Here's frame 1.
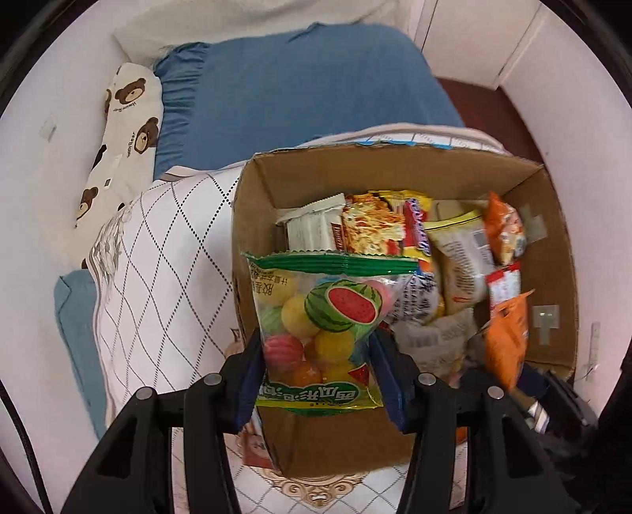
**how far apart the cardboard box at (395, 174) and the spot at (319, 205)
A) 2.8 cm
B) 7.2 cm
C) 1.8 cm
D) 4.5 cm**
B

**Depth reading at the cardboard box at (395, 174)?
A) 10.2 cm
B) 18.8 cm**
B

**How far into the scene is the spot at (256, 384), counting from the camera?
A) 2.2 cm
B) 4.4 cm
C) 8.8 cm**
C

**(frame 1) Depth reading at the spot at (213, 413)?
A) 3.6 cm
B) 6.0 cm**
B

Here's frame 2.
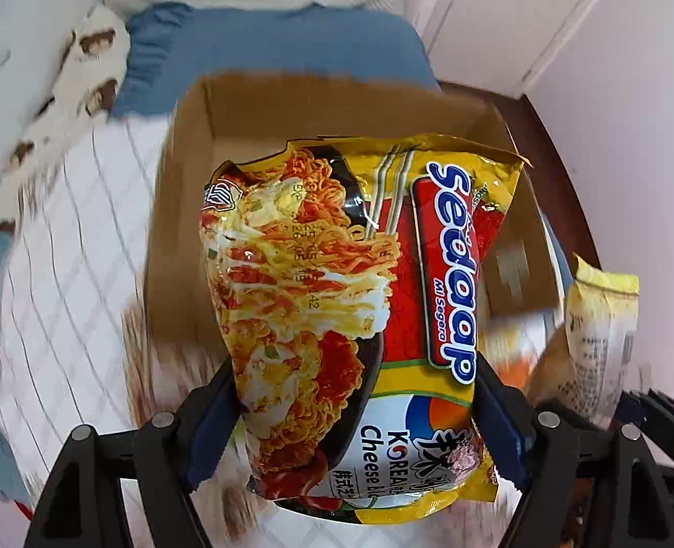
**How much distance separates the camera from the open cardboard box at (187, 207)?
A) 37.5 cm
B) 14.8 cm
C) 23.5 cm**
C

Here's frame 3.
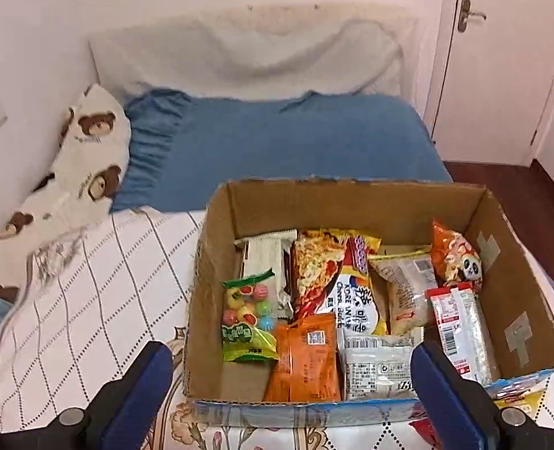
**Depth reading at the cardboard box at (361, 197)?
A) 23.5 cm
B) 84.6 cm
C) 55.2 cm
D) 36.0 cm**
D

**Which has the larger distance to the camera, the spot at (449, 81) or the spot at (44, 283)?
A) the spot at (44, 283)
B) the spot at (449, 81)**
B

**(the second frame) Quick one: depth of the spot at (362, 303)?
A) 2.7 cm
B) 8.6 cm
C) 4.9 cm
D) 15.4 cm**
B

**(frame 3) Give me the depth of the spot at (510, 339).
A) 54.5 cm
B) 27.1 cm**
B

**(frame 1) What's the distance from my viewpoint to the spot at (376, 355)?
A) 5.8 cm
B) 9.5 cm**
B

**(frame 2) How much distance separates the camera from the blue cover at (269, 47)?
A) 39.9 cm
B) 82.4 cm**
B

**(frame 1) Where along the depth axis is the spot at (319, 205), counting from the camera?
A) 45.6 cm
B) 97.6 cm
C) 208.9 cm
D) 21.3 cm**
D

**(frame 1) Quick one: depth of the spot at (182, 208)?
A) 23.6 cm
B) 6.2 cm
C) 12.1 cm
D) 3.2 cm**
A

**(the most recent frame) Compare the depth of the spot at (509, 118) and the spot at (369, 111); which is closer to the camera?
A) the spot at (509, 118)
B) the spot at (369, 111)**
B

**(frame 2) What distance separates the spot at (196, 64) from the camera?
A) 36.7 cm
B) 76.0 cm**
B

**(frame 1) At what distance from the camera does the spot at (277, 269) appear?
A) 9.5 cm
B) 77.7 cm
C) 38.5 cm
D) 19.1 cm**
A

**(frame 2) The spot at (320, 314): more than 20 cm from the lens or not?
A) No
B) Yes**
A

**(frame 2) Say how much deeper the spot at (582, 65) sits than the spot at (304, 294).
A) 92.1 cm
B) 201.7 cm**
A

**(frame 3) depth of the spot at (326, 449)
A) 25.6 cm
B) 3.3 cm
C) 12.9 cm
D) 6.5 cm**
A

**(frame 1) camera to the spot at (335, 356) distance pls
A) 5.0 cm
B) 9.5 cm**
B

